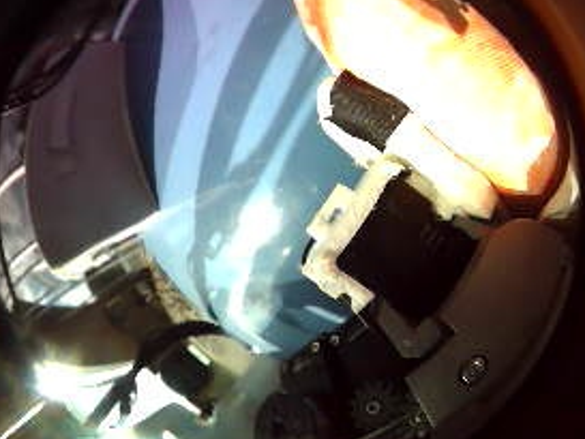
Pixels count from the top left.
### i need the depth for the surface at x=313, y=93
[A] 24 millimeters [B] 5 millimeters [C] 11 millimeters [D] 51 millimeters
[D]

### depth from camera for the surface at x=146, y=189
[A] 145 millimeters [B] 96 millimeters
[A]

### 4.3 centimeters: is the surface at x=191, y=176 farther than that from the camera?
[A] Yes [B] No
[A]

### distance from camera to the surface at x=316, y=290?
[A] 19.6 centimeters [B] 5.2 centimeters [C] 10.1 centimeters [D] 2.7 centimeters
[C]

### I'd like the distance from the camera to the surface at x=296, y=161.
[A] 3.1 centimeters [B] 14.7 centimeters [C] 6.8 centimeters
[C]

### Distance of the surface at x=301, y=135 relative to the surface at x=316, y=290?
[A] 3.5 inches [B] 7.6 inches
[A]

